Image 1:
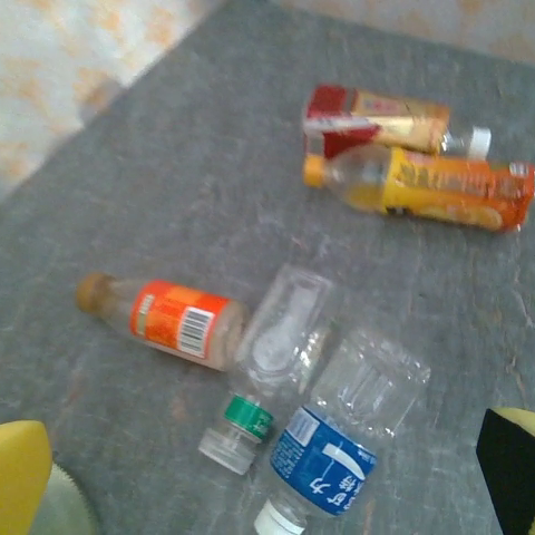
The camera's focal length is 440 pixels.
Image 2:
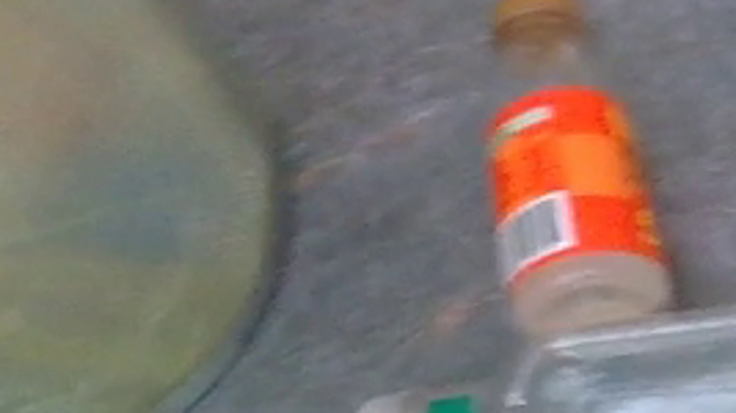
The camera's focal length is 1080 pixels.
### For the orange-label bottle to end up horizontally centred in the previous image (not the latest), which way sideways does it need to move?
right

